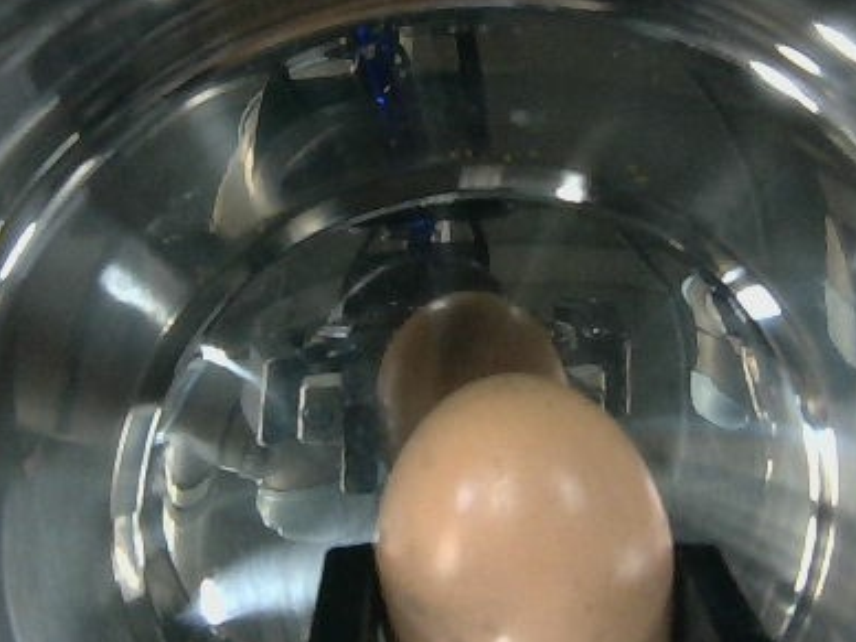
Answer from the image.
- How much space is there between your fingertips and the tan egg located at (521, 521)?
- I'd put it at 3.0 cm.
